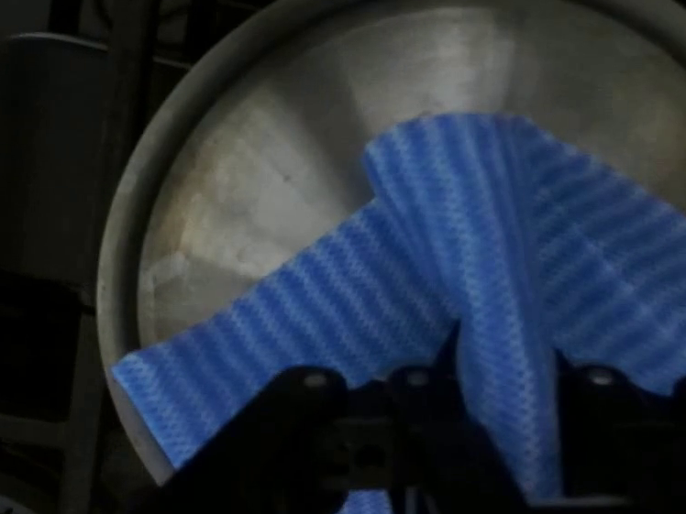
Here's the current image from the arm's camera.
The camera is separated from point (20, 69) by 18.3 cm.
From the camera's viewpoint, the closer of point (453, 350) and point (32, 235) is point (453, 350).
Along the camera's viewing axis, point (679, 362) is 14.4 cm out.
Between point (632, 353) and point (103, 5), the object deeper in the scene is point (103, 5).
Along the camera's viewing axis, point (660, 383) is 14.3 cm out.
